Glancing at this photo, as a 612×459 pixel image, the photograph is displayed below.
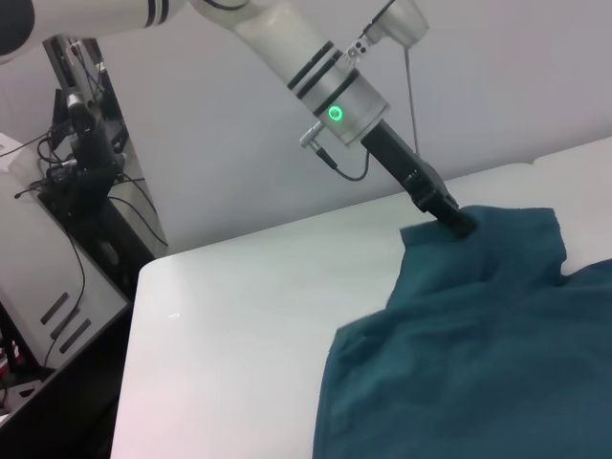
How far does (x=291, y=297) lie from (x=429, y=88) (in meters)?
0.366

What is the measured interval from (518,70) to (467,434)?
567 millimetres

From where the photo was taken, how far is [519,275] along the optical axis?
24.08 inches

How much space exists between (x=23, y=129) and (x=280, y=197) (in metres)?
1.607

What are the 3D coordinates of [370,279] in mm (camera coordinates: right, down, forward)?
(69, 56, 674)

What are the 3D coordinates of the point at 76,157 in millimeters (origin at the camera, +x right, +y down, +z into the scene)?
(-604, -192, 1504)

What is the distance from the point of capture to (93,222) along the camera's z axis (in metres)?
1.812

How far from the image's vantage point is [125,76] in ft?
2.484

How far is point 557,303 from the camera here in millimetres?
565

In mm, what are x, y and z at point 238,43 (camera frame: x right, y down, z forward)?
(-94, -243, 751)

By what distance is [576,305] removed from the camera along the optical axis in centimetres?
55.7

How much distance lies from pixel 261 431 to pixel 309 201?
1.432 ft

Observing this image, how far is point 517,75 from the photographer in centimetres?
83.0

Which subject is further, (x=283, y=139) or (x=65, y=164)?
(x=65, y=164)

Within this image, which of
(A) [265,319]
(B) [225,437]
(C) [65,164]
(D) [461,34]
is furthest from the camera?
(C) [65,164]

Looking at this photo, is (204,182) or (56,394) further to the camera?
(204,182)

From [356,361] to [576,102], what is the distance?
22.52 inches

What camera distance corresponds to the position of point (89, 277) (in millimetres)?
1813

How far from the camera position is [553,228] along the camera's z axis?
2.127ft

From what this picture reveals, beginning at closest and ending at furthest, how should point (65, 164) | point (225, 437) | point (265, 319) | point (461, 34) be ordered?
point (225, 437), point (265, 319), point (461, 34), point (65, 164)

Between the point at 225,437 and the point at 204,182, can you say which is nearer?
the point at 225,437

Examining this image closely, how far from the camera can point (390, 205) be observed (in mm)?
844

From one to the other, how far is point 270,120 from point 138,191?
4.088 feet
